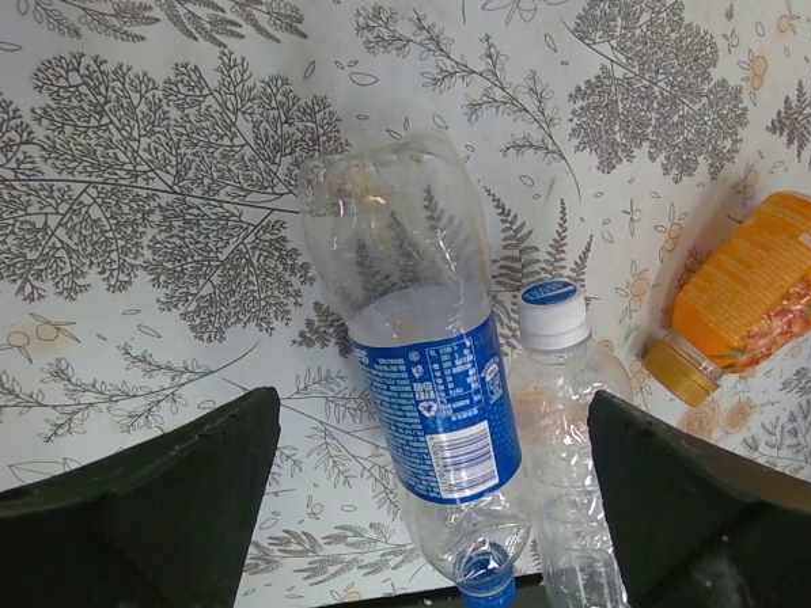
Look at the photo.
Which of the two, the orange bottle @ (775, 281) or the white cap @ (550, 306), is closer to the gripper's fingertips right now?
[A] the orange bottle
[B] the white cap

[B]

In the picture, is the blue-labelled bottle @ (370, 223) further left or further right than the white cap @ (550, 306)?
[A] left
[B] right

[A]

